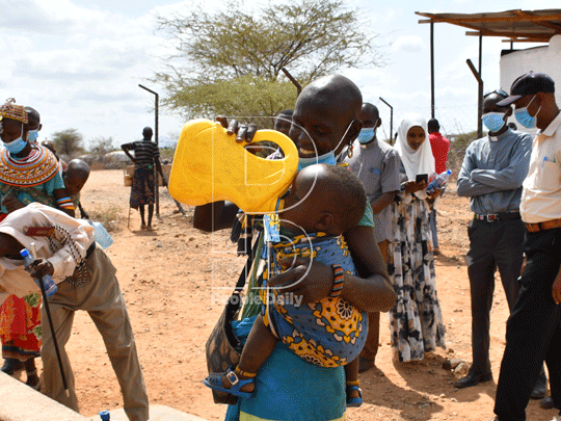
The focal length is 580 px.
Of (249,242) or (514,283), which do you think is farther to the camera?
(514,283)

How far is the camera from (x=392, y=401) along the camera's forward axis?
3.96m

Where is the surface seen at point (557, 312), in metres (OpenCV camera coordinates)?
(1.50, 0.55, 3.17)

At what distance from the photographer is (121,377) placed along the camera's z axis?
3.41 m

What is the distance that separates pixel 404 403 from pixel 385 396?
15 centimetres

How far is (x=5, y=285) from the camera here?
10.9 feet

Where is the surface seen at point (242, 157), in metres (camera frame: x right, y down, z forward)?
(-0.10, -0.14, 1.57)

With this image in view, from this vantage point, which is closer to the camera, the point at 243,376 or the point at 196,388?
the point at 243,376

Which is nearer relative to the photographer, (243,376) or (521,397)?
(243,376)

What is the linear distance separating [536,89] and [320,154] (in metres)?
1.91

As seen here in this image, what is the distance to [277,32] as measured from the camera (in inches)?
649

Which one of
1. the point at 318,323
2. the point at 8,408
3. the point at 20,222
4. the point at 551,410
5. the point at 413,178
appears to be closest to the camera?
the point at 318,323

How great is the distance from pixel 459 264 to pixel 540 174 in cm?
519

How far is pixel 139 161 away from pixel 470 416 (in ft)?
27.0

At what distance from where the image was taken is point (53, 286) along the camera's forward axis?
304 centimetres

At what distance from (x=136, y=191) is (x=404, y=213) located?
23.0ft

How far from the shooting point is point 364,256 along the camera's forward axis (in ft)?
5.69

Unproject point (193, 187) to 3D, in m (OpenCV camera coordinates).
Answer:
(-0.24, -0.06, 1.60)

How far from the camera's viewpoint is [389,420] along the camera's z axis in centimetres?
368

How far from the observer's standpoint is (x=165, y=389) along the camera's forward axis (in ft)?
13.7

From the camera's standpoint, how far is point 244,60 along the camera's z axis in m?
16.3

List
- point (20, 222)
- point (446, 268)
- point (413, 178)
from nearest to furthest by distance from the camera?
1. point (20, 222)
2. point (413, 178)
3. point (446, 268)

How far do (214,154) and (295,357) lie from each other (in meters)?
0.66
